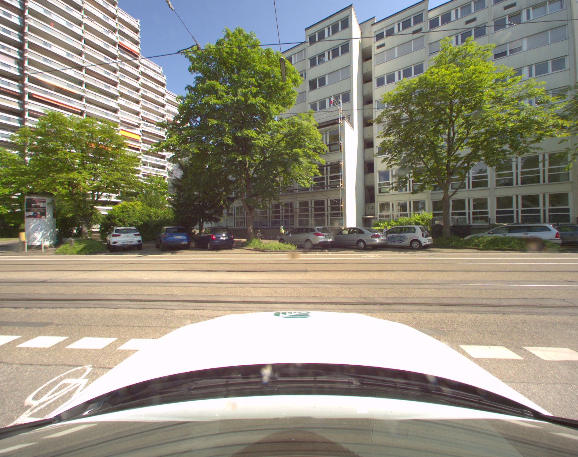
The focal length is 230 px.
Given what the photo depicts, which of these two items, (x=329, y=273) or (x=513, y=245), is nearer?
(x=329, y=273)

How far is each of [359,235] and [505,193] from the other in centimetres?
1950

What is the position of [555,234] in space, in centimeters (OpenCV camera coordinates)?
(1491, 31, 1267)

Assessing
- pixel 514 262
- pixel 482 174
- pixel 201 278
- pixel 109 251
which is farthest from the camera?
pixel 482 174

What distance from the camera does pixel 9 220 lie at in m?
29.8

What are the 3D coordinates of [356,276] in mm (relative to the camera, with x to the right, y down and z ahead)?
(1886, 1305, 6320)

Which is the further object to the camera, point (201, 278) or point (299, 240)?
point (299, 240)

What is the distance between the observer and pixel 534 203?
2307 cm

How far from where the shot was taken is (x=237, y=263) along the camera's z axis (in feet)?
29.2

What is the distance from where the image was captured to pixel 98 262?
10143mm

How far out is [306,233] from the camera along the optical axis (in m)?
14.4

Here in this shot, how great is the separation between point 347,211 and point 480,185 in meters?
19.0

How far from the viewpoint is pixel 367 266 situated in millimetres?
7829

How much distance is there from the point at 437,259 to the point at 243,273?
25.6 feet

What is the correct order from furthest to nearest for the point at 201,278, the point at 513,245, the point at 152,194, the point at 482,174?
the point at 152,194, the point at 482,174, the point at 513,245, the point at 201,278

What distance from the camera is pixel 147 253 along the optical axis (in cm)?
1408

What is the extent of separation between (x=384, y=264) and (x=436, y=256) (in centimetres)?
403

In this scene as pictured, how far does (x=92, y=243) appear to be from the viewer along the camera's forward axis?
15286 mm

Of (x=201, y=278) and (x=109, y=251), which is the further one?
(x=109, y=251)

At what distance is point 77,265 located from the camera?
9427 millimetres

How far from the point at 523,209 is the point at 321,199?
19427 mm

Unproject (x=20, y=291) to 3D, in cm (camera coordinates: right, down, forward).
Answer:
(-641, 148, 542)

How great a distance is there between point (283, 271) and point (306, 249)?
229 inches
